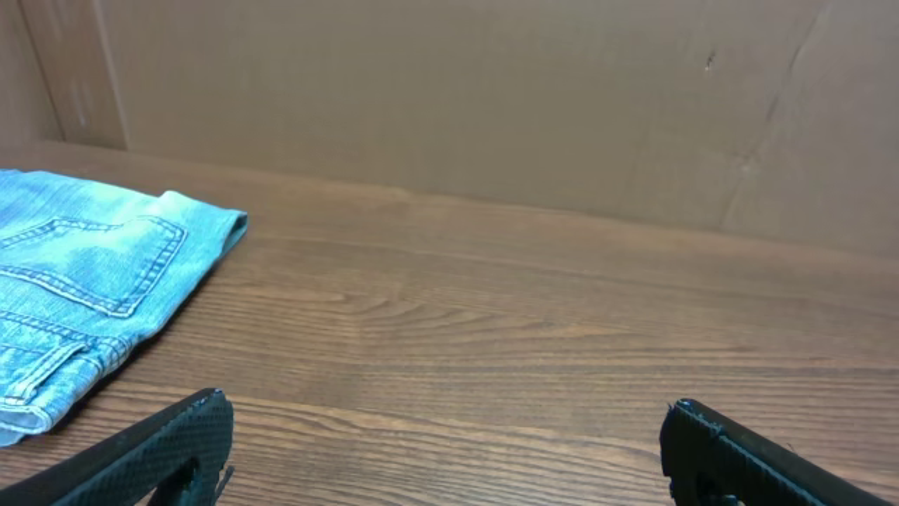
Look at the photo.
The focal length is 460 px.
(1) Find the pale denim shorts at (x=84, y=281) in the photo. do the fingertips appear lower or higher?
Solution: lower
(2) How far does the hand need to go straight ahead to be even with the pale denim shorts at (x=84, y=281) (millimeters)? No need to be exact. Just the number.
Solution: 206
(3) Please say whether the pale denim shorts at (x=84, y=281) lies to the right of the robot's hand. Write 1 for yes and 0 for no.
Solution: 0
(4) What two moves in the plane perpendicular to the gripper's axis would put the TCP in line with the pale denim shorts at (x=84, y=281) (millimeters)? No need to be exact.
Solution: 258 left, 85 down
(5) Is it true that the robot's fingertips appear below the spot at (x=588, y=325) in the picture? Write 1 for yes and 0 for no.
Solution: 1
